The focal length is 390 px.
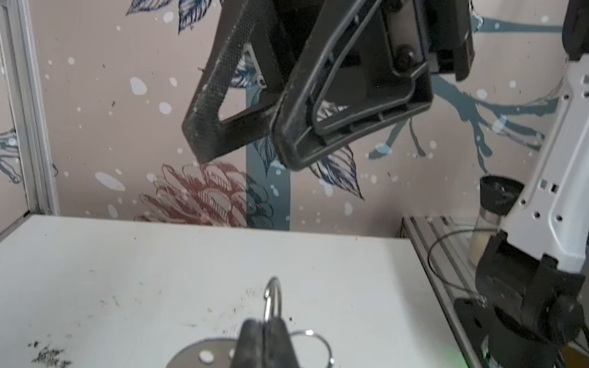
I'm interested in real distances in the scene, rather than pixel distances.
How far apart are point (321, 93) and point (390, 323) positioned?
495 millimetres

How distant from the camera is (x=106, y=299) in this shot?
1.823 ft

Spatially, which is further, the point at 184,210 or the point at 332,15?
the point at 184,210

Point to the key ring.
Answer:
(329, 349)

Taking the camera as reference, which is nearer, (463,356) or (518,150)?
(463,356)

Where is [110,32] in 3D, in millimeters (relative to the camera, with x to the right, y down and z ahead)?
(-330, -254, 639)

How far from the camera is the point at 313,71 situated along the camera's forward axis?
0.113 m

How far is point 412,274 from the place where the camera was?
2.130ft

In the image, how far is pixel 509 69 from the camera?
66.7 cm

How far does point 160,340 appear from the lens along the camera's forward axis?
0.506 meters

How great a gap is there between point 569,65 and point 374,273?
37.3cm

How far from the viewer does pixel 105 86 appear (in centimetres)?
68.3

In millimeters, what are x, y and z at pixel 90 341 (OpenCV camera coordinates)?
(-255, 178, 497)

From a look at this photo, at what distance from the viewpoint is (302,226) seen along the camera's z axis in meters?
0.803

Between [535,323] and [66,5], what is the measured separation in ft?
2.580

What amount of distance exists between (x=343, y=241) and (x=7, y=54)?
684 mm

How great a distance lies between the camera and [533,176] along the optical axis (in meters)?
0.426
